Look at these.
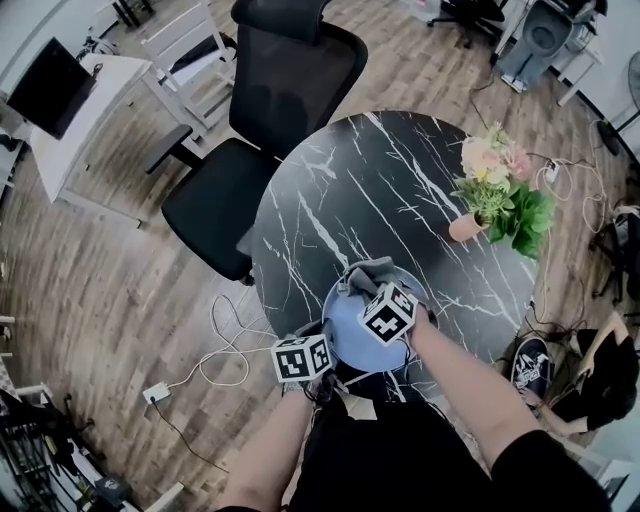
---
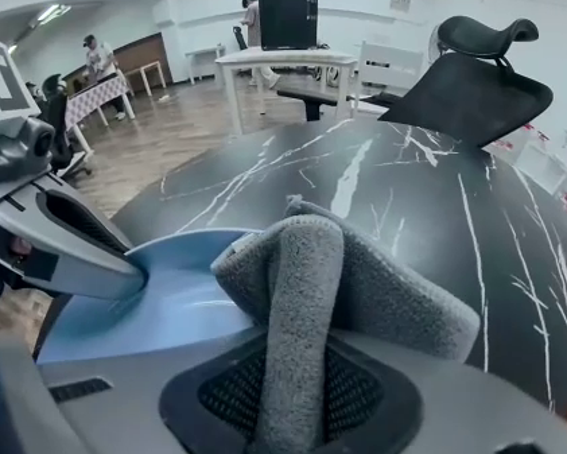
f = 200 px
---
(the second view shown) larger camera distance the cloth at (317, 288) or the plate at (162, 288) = The plate
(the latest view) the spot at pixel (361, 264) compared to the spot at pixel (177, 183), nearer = The spot at pixel (361, 264)
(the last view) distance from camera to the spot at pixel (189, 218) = 19.4cm
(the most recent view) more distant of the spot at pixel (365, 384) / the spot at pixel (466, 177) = The spot at pixel (466, 177)
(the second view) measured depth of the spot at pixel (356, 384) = 6.3cm
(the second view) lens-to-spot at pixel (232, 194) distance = 21.2cm
